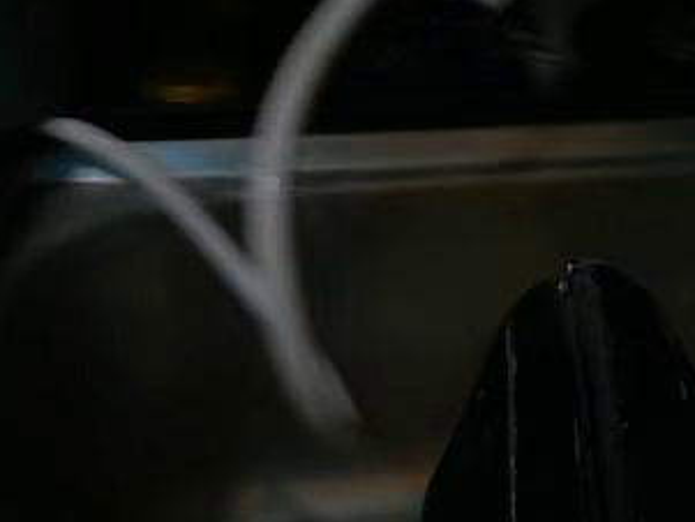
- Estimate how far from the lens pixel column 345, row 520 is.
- 50.5 centimetres from the camera.
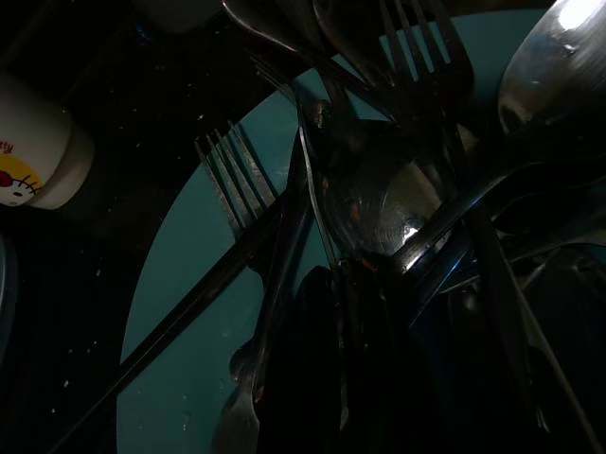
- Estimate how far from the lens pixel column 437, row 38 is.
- 11.7 centimetres from the camera.
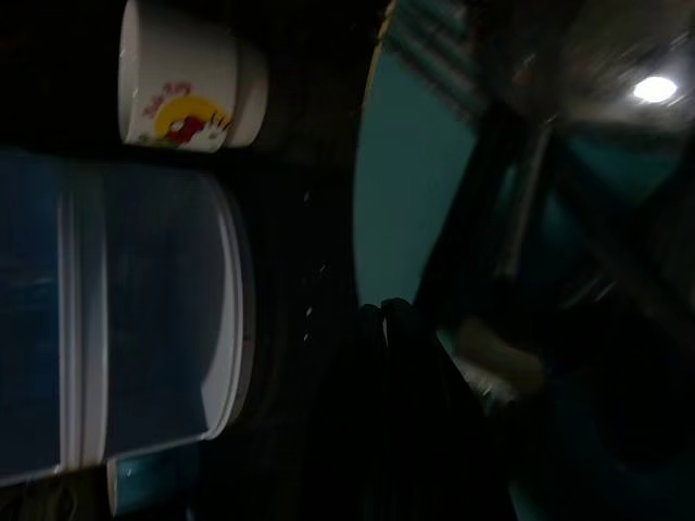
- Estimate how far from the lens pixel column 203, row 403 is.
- 34.2 centimetres from the camera.
